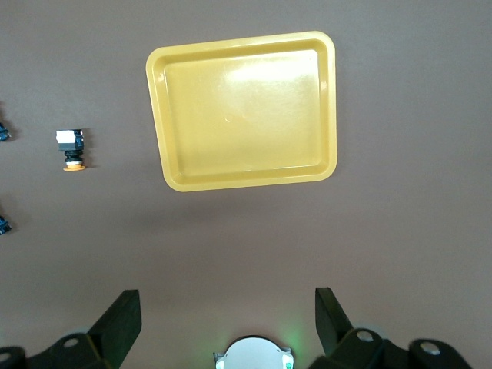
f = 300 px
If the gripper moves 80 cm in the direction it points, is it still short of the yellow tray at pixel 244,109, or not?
No.
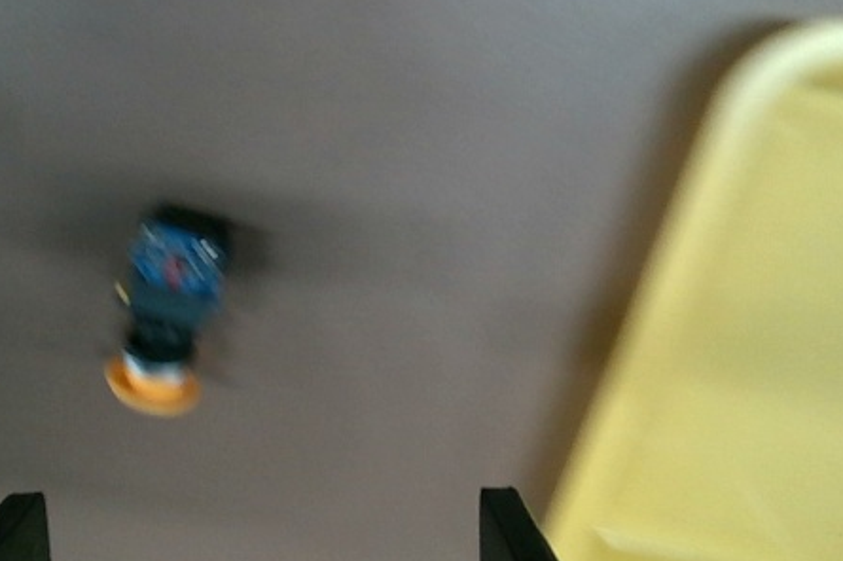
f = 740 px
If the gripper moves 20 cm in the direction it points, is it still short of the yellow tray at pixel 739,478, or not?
No.
